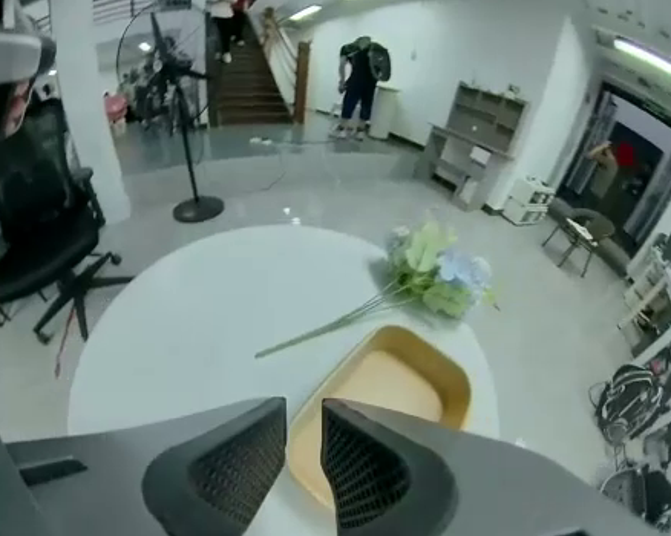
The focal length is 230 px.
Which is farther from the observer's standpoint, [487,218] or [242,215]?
[487,218]

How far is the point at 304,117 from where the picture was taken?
3.830 metres

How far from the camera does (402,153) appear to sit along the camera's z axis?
290.8 centimetres

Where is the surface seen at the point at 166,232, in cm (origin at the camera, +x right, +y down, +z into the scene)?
(-132.3, -31.2, 154.6)

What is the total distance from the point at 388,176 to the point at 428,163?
2.106 ft

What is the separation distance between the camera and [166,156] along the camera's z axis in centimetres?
197.9

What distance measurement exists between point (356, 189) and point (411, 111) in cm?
195.6

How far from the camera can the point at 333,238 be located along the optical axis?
0.455m

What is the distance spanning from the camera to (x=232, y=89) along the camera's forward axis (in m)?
3.347

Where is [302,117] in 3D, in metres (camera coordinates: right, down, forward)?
(-0.524, -2.731, 3.809)

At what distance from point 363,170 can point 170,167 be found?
208.6 centimetres

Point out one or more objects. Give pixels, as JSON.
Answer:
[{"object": "container", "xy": [403, 391]}]

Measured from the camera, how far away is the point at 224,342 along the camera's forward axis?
0.258 meters

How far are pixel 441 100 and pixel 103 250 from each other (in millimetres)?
4160

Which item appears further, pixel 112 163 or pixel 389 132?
pixel 389 132

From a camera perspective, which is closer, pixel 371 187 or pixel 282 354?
pixel 282 354

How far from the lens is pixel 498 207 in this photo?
269.4 cm

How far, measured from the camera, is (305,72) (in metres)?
3.315
